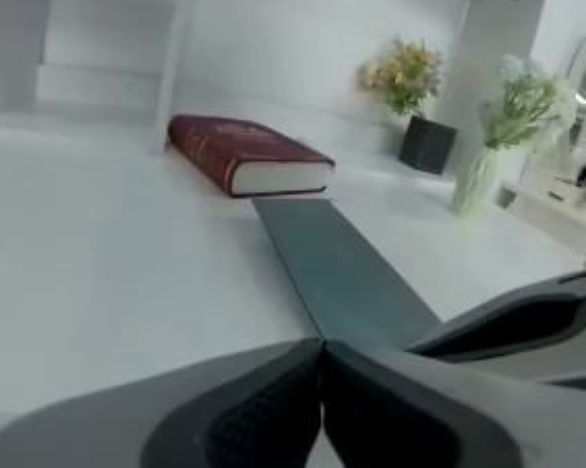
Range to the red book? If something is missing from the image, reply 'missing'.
13.5 in

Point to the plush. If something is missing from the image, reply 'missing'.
missing

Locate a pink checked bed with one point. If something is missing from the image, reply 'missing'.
missing

